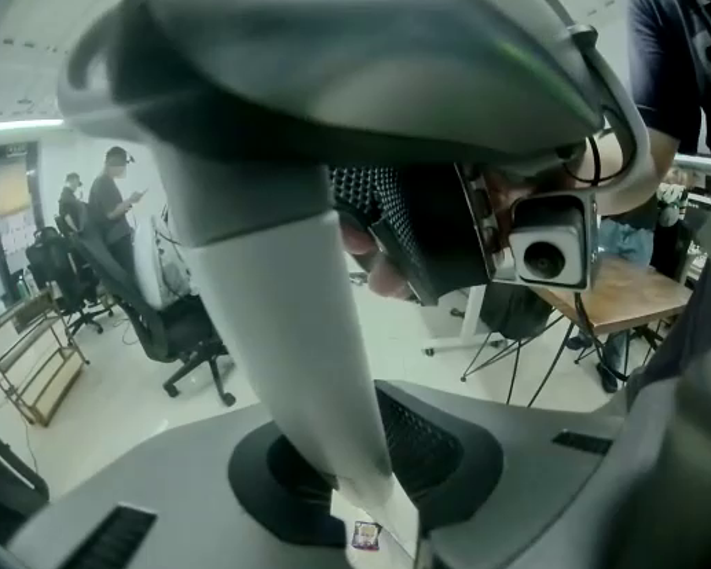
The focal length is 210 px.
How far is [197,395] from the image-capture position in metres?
0.944

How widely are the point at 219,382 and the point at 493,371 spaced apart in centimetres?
156.4

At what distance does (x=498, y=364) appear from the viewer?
1.112 m

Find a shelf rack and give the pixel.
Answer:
(22, 353)

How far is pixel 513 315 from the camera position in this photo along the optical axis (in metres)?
1.196

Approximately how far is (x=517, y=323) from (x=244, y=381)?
179.7 cm

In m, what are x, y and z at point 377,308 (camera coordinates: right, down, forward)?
(0.190, 0.210, 1.784)

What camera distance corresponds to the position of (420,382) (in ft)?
3.569

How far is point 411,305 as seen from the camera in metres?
1.799

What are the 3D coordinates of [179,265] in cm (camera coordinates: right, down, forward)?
(-79.8, -7.4, 77.6)

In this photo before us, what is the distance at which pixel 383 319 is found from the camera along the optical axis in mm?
1639

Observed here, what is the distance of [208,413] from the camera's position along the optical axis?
859 mm

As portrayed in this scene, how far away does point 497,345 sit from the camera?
4.012ft
